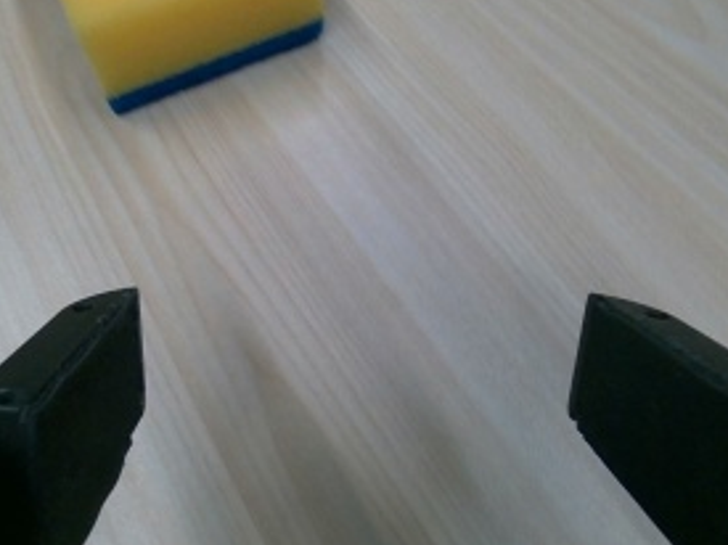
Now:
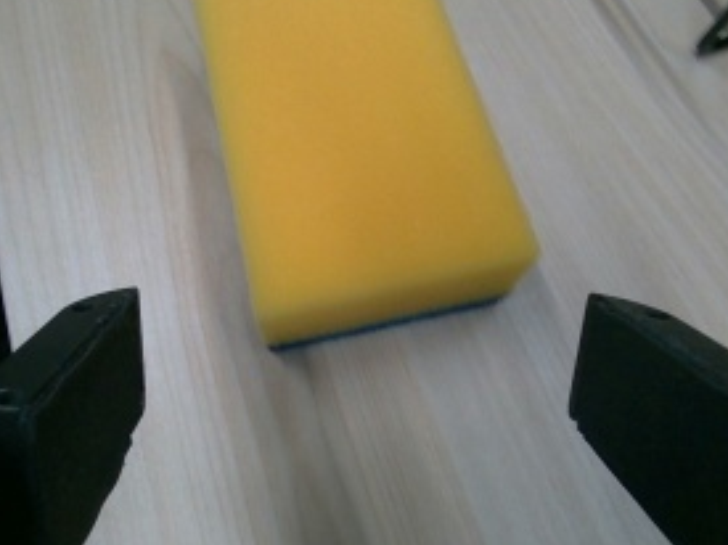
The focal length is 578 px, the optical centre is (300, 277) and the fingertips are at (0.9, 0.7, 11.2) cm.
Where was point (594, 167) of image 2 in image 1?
out of view
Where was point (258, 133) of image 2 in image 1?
out of view
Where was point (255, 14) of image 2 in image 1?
out of view
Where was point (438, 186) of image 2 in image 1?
out of view
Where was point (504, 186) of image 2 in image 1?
out of view
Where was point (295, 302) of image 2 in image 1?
[112, 8]
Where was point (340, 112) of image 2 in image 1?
out of view
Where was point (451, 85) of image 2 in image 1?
out of view
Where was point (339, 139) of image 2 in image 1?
out of view
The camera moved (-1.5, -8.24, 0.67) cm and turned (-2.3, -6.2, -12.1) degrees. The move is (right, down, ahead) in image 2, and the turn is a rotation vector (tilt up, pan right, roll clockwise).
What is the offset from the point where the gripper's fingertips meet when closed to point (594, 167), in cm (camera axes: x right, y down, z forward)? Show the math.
In image 1: out of view, so can't triangulate
Depth by eye ≈ 17.9 cm
Right of the camera = (x - centre x) × depth / focal length = (594 - 300) × 17.9 / 578 = 9.1 cm
Down from the camera = (y - centre y) × depth / focal length = (167 - 277) × 17.9 / 578 = -3.4 cm
Offset = (right, down, depth) - fingertips = (9.1, -3.4, 17.9) - (0.9, 0.7, 11.2) = (8.2, -4.1, 6.7) cm
Would the fingertips close on that exact spot? no
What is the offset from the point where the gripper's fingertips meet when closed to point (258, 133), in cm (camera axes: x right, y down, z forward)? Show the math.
In image 1: out of view, so can't triangulate
Depth by eye ≈ 14.8 cm
Right of the camera = (x - centre x) × depth / focal length = (258 - 300) × 14.8 / 578 = -1.1 cm
Down from the camera = (y - centre y) × depth / focal length = (133 - 277) × 14.8 / 578 = -3.7 cm
Offset = (right, down, depth) - fingertips = (-1.1, -3.7, 14.8) - (0.9, 0.7, 11.2) = (-2.0, -4.4, 3.6) cm
Would the fingertips close on that exact spot? no
